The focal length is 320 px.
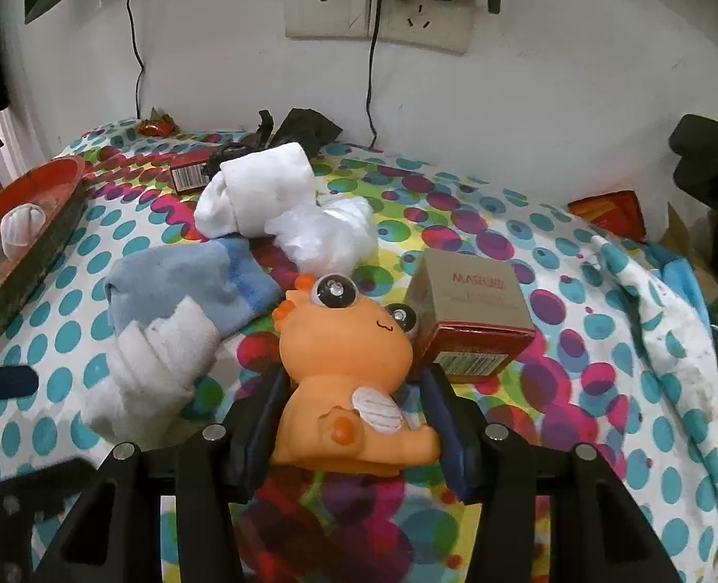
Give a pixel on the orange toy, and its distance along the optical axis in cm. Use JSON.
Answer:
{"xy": [351, 373], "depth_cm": 10.1}

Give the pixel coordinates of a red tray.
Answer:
[18, 227]

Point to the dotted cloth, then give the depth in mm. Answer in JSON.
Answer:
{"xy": [615, 352], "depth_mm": 143}

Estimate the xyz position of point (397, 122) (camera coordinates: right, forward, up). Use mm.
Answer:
(37, 271, 160)

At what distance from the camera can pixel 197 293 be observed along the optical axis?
0.472 feet

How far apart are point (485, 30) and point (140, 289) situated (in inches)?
11.78

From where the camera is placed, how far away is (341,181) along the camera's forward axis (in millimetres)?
257

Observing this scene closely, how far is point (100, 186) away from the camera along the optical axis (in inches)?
10.21

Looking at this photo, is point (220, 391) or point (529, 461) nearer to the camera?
point (529, 461)

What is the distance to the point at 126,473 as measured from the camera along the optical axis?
0.053 meters

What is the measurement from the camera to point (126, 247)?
7.70 inches

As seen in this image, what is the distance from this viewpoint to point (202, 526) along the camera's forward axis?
0.046 meters

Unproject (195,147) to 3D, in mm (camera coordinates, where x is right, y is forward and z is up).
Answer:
(-189, 308, 168)

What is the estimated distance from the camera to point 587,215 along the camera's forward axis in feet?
0.813

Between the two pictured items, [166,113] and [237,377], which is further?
[166,113]

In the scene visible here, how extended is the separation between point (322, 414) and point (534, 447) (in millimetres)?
61

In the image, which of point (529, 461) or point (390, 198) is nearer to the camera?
point (529, 461)

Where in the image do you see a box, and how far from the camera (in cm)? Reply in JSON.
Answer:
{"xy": [475, 316], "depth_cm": 11.3}

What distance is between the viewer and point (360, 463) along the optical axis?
0.082m

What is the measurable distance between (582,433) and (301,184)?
0.669 feet

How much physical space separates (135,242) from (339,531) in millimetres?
232
